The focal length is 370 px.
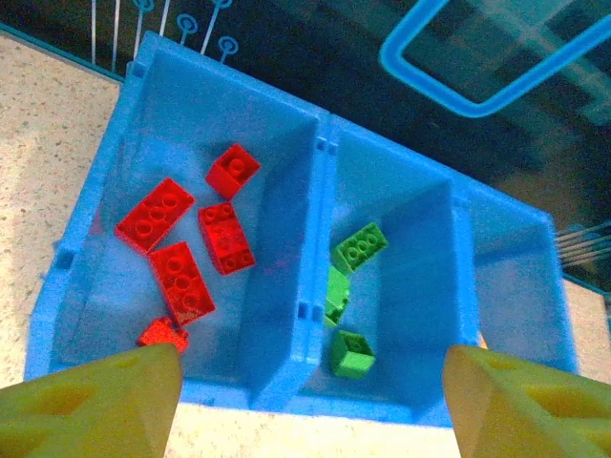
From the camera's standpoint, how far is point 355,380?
0.37 m

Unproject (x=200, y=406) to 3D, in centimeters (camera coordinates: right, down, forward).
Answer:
(-8.5, 14.6, 30.2)

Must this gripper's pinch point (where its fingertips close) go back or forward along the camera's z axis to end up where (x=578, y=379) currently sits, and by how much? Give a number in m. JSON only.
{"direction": "back", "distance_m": 0.023}

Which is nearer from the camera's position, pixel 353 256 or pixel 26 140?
pixel 26 140

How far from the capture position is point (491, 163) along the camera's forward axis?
416 millimetres

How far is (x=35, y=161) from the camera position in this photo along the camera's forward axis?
30.2cm

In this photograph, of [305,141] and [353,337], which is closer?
[305,141]

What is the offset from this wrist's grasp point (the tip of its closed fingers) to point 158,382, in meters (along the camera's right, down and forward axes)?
(-0.034, 0.000, -0.011)

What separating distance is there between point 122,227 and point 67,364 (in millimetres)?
108

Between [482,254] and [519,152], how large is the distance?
147 millimetres

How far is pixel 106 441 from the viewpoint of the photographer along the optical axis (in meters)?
0.06

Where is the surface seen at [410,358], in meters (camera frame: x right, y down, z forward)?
(0.096, 0.118, 0.337)

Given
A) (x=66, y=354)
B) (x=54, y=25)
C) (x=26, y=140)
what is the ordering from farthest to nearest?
(x=54, y=25)
(x=26, y=140)
(x=66, y=354)

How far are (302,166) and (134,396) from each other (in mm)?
255

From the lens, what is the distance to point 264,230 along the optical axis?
0.35 m

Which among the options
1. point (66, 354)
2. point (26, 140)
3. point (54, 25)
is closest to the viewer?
point (66, 354)

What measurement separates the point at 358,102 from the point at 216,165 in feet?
0.50

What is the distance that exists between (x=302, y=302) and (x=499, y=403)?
0.19m

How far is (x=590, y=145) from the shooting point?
37.0 cm

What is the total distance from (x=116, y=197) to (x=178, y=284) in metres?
0.08

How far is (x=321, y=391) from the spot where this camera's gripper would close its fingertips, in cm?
28.3

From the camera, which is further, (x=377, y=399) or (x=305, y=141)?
(x=377, y=399)

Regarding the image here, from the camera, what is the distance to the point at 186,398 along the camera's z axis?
9.88 inches

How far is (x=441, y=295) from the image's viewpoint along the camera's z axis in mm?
332

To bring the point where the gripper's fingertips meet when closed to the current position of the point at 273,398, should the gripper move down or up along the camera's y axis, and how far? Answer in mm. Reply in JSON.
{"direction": "down", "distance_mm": 86}

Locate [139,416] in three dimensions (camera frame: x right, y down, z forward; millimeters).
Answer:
(-33, 38, 74)

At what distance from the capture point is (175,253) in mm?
307
